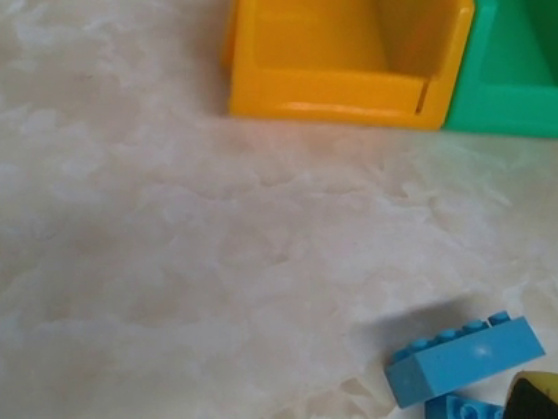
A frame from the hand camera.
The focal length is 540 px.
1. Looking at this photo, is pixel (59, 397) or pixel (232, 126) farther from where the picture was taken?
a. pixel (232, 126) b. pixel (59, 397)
a
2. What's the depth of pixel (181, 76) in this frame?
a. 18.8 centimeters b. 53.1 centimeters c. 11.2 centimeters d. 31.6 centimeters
d
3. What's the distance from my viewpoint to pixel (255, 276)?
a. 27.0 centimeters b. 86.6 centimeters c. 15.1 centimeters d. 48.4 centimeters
a
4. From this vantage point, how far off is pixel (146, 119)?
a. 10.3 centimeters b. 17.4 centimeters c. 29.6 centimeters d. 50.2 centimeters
c
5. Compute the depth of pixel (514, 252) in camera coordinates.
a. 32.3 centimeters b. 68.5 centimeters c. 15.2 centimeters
a
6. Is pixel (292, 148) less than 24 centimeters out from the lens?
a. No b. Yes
a
